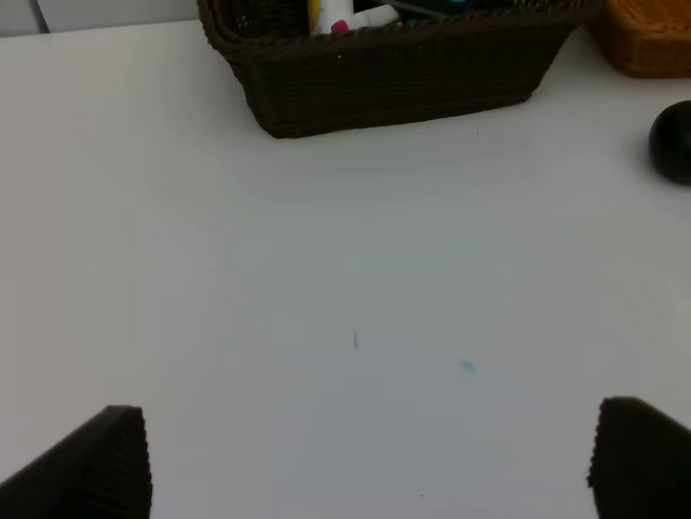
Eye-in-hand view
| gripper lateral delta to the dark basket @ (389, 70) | 2.8 cm to the right. |
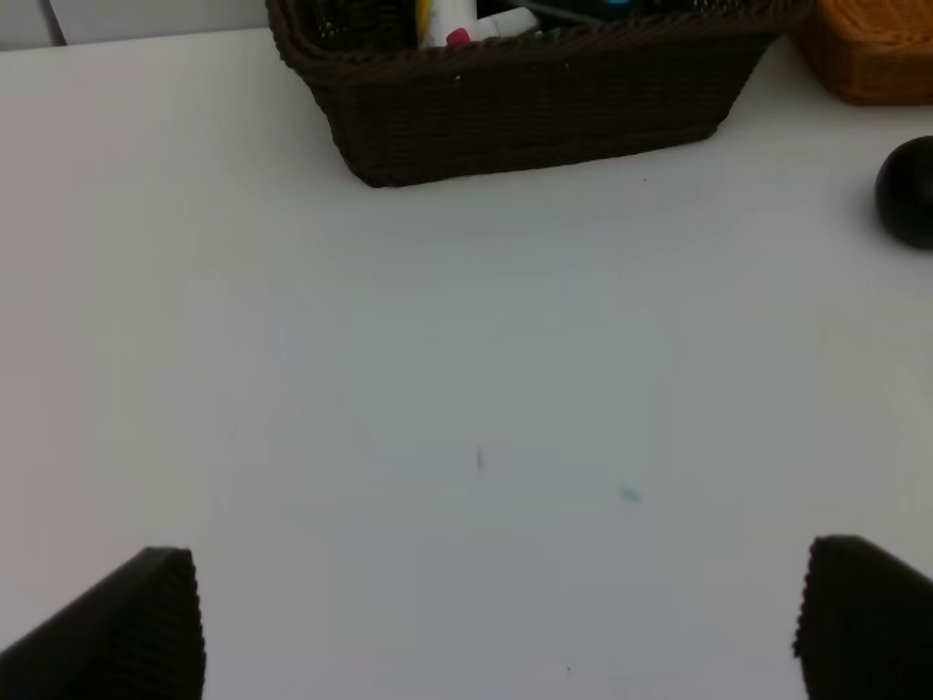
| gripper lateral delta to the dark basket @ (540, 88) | 3.5 cm to the right. |
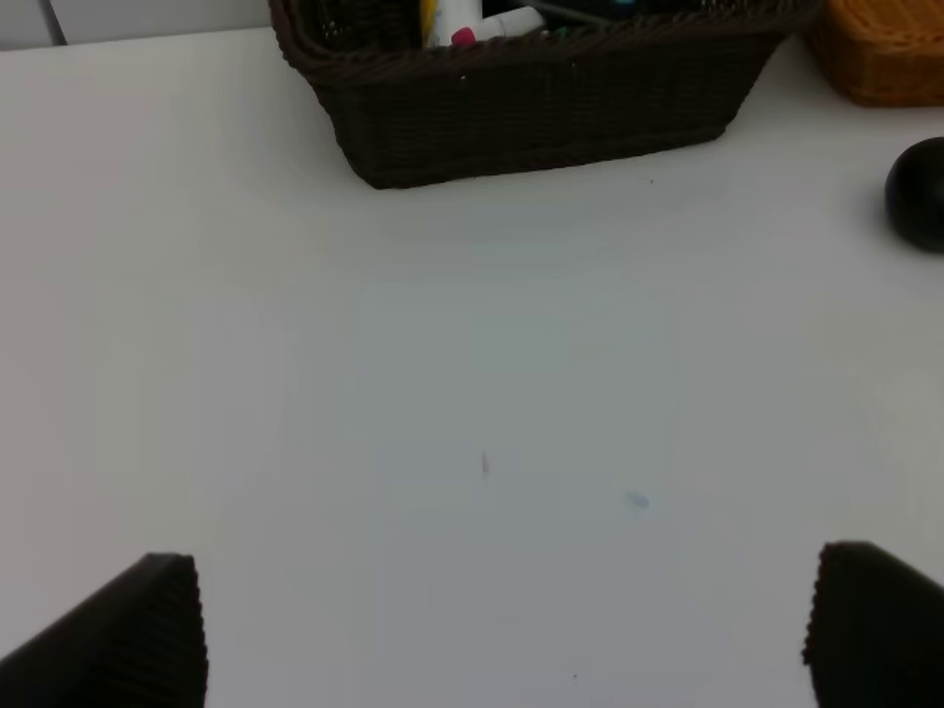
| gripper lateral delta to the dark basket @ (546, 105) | 3.6 cm to the right. |
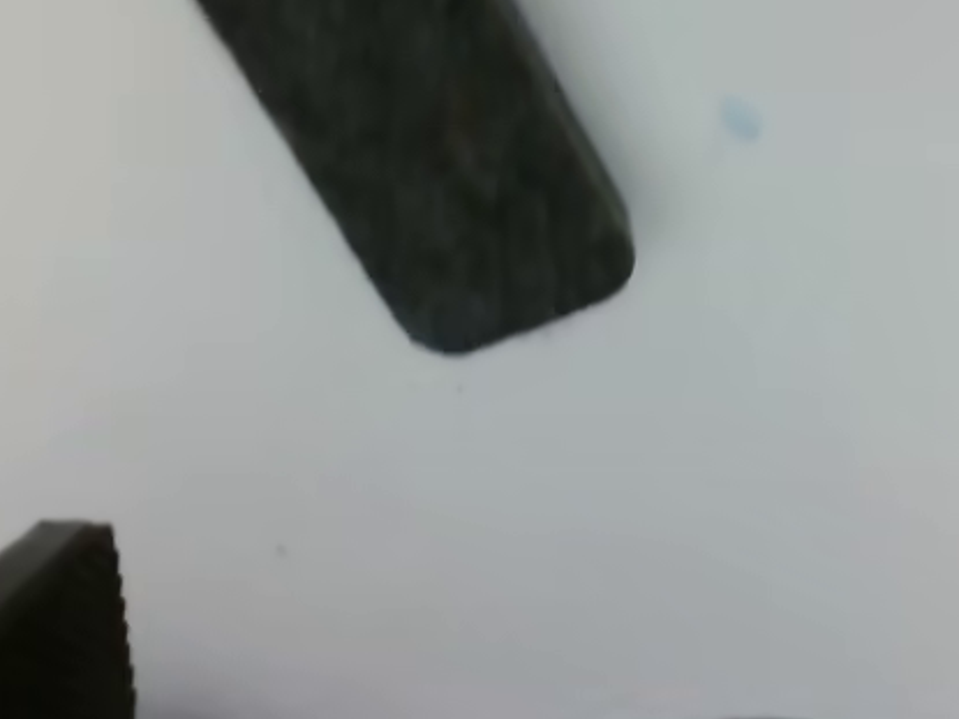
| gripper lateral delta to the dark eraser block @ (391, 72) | 3.6 cm to the left. |
